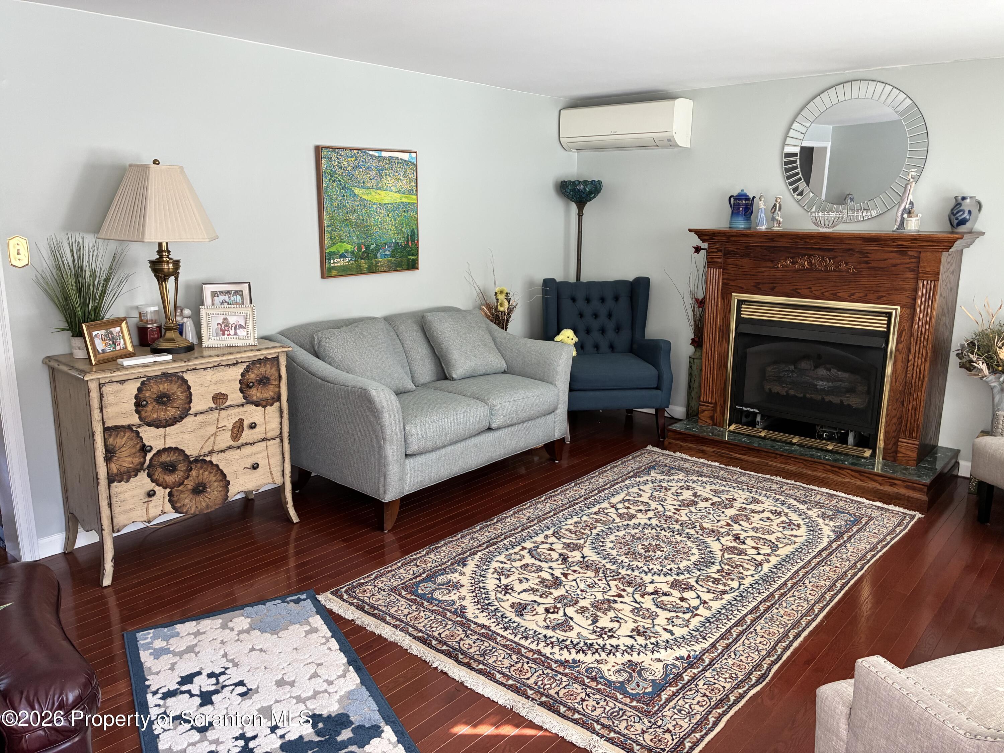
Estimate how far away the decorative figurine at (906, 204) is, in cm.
401.7
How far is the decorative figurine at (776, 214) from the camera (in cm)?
465.6
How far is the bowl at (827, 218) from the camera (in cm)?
444.1
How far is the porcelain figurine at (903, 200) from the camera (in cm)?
401.7
